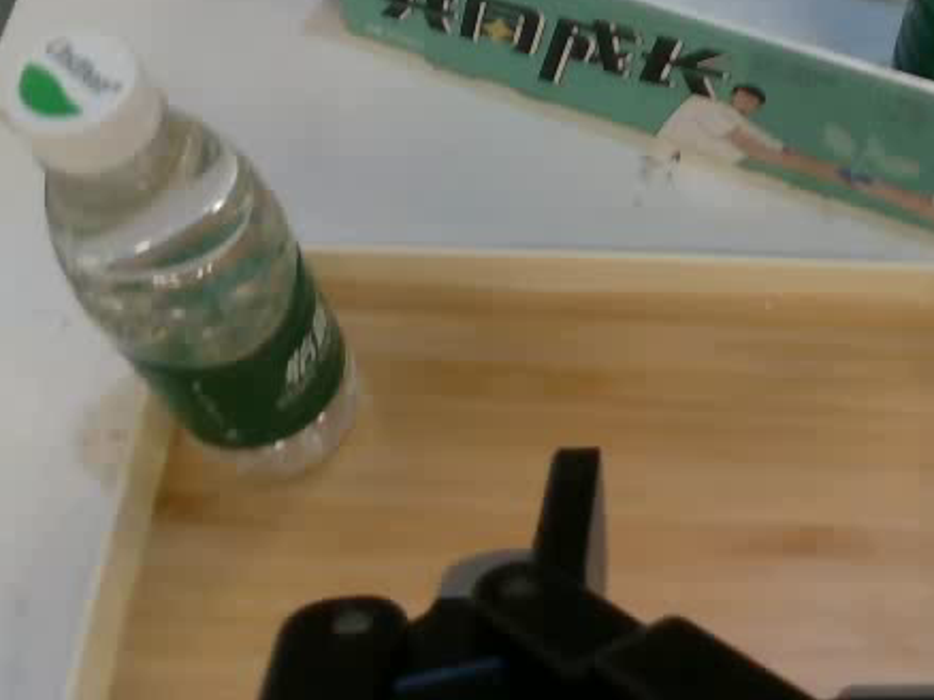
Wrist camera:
If the right half of the photo were blacked out, could you still see the bottle cap located at <84, 107>? Answer: yes
Suppose the image is cut down the middle and the two halves trade places. Would the part of the tray located at <796, 417> then sit in the left-hand half? Answer: yes
